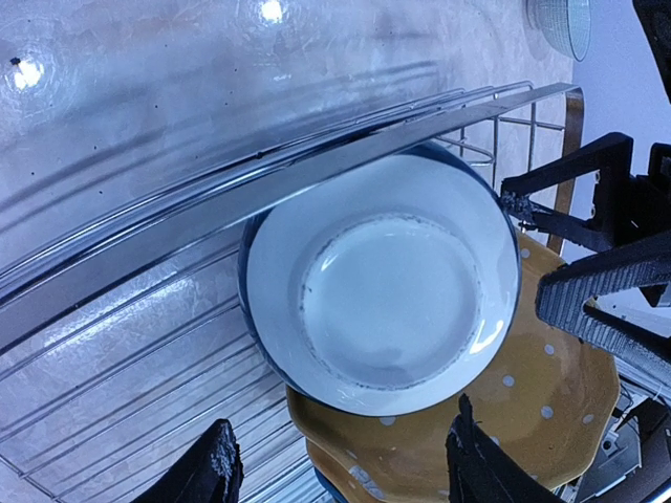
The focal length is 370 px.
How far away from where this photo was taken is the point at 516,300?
118mm

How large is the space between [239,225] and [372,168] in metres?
0.110

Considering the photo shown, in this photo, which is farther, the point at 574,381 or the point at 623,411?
the point at 623,411

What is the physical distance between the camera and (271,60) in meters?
0.172

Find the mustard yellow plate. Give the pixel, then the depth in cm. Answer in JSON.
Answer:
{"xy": [545, 410], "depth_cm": 15.9}

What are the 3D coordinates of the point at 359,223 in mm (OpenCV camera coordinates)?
(6, -8, 106)

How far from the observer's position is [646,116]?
0.445 m

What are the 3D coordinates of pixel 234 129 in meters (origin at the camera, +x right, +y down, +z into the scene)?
(-0.051, -0.062, 0.175)

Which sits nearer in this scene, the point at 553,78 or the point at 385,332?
the point at 385,332

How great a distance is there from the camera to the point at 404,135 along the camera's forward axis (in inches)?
3.90

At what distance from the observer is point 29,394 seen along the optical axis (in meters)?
0.141

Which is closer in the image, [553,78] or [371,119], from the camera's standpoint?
[371,119]

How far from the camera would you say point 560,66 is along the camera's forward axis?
42.4 cm

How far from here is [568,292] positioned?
9.6 cm

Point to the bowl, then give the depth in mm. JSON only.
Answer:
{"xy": [383, 294], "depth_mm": 110}

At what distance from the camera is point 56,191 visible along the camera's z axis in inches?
5.02

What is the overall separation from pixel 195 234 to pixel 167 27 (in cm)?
12.7

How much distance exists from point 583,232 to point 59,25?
26.2cm

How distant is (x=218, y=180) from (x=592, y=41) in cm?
65.3
